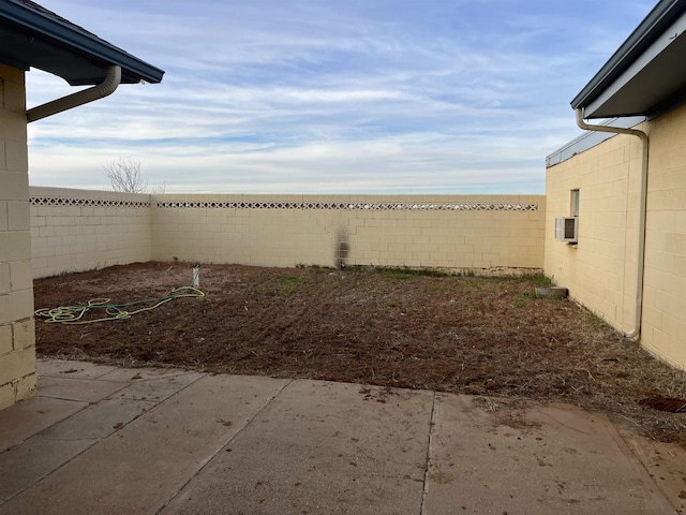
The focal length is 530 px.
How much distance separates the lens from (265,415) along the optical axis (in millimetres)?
4133

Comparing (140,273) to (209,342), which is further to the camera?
(140,273)

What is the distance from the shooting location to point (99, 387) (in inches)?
188

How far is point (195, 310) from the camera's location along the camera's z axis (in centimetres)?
844

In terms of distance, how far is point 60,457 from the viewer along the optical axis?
11.3 feet

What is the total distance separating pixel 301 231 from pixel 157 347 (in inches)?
316

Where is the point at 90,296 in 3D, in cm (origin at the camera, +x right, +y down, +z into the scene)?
(-451, 70, 948)

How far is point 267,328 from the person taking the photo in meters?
7.17

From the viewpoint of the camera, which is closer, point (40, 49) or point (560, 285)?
point (40, 49)

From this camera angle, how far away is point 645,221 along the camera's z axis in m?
6.01

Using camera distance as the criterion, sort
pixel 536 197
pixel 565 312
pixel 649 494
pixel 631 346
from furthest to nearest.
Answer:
pixel 536 197 > pixel 565 312 > pixel 631 346 > pixel 649 494

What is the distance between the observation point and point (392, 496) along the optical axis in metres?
3.00

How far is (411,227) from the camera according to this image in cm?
1330

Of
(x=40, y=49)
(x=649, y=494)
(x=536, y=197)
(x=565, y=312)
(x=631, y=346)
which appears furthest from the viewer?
(x=536, y=197)

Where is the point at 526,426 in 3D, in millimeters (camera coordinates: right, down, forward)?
(1372, 1260, 3961)

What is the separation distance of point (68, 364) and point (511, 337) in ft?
16.9

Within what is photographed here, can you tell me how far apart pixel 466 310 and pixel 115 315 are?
5.41 metres

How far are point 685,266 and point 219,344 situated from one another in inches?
196

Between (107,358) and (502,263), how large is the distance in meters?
9.54

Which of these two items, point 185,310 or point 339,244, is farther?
point 339,244

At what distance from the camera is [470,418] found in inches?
161

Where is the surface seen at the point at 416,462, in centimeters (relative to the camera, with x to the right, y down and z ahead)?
(47, 132, 340)

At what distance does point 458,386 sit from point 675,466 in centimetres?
184
